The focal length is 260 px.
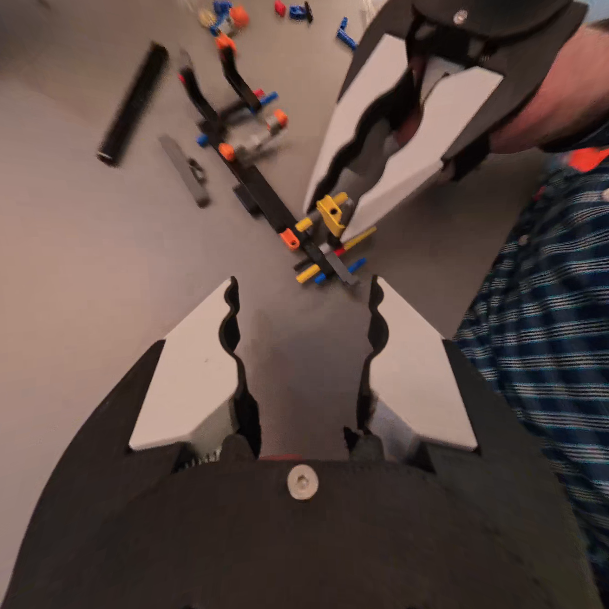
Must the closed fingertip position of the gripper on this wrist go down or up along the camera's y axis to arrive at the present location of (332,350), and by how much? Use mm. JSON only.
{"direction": "down", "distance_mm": 50}

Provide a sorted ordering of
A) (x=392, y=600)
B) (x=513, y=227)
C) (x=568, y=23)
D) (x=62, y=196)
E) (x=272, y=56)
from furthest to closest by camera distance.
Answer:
(x=513, y=227)
(x=272, y=56)
(x=62, y=196)
(x=568, y=23)
(x=392, y=600)

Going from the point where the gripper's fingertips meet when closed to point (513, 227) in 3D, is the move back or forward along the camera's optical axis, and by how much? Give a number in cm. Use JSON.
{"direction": "forward", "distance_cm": 10.9}

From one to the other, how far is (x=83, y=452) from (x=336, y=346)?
15.8 cm

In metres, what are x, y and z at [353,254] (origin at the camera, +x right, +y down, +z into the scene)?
(0.040, -0.042, 0.212)

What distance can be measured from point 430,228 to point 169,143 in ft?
0.730

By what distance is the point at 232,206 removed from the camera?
7.61 inches

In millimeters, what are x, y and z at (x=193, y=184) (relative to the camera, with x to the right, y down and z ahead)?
(-79, -85, 181)

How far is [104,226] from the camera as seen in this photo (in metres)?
0.170

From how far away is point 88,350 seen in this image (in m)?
0.158

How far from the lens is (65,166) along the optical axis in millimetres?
170

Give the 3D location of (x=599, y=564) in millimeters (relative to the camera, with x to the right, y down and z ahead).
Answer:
(257, 226, 223)

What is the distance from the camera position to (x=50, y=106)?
0.173 metres

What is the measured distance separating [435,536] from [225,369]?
61 mm

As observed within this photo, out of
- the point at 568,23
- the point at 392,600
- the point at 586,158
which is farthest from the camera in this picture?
the point at 586,158

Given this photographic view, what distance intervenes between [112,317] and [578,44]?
308mm

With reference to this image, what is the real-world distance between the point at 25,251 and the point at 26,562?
0.186 meters

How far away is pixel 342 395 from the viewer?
7.59 inches

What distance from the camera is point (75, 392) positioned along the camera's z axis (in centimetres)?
15.3

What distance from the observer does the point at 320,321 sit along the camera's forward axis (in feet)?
0.647

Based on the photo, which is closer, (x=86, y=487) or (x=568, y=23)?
(x=86, y=487)

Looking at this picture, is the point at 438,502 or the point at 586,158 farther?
the point at 586,158

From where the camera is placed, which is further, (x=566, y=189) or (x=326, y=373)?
(x=566, y=189)

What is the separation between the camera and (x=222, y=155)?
0.618ft

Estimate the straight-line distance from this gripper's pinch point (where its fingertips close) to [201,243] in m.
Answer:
0.086

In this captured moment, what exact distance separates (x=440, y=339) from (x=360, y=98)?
14.2cm

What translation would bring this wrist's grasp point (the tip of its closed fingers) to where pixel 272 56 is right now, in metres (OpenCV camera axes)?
(-0.028, -0.198, 0.068)
